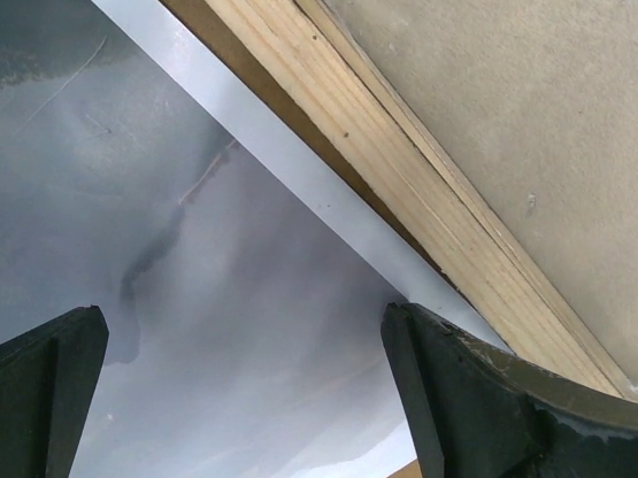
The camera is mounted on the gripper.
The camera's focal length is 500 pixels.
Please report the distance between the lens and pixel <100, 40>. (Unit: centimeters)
12.4 cm.
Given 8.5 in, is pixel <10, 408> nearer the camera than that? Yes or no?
Yes.
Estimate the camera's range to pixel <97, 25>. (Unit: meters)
0.122 m.
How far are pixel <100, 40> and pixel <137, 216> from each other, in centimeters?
5.0 cm.
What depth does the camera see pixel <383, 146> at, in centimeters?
13.2 cm.
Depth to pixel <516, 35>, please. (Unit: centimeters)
12.8 cm.
